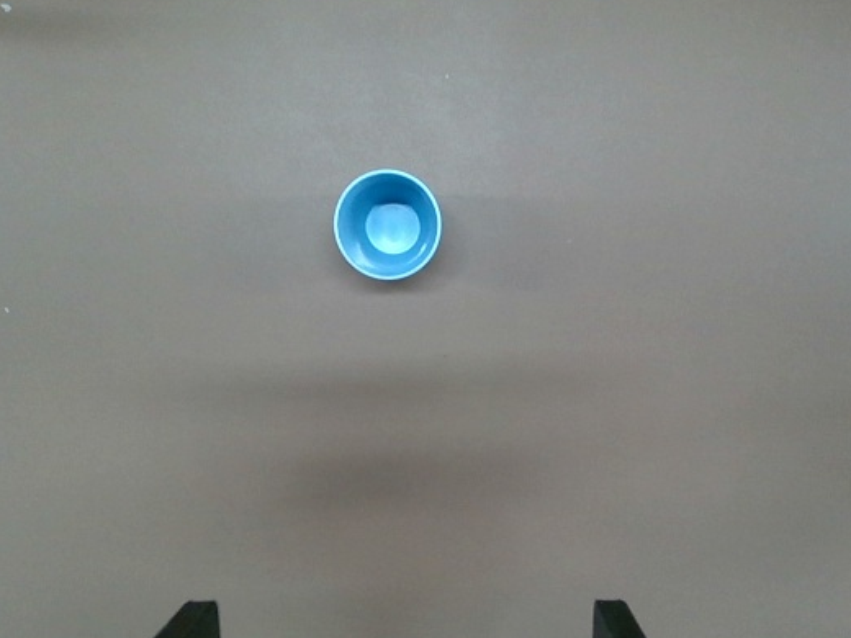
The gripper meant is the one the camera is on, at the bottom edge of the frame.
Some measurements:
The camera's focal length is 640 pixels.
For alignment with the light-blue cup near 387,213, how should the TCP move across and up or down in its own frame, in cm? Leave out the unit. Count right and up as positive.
[-4.2, 16.5]
